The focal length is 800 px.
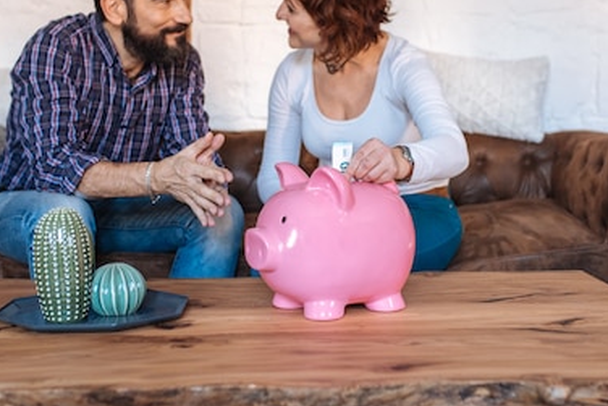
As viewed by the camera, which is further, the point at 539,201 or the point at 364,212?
the point at 539,201

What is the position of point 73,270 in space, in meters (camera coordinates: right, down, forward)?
(-0.37, 0.11, 1.30)

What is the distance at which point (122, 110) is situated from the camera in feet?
7.31

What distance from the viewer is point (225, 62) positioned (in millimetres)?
3375

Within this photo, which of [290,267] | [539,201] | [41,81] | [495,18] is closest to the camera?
[290,267]

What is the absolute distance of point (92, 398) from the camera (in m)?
0.99

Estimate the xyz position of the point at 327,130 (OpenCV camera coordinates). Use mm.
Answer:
(63, -195, 2136)

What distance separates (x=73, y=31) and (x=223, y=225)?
66cm

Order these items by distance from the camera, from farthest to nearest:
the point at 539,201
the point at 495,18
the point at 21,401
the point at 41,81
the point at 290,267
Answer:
the point at 495,18 > the point at 539,201 > the point at 41,81 > the point at 290,267 > the point at 21,401

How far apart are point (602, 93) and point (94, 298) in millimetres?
2673

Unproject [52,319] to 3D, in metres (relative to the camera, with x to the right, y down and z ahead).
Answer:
(-0.40, 0.18, 1.30)

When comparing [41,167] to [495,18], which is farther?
[495,18]

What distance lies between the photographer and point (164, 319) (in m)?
1.29

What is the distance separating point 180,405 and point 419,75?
1.23 meters

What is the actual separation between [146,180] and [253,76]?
5.19ft

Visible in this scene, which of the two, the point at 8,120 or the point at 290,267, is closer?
the point at 290,267

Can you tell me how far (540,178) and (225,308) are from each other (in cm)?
190

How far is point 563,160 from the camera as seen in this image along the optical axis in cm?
282

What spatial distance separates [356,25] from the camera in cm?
200

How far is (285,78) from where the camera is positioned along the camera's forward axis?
2.22 m

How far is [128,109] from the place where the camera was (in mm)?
2226

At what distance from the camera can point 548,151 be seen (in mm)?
2987

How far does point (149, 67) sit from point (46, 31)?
29cm
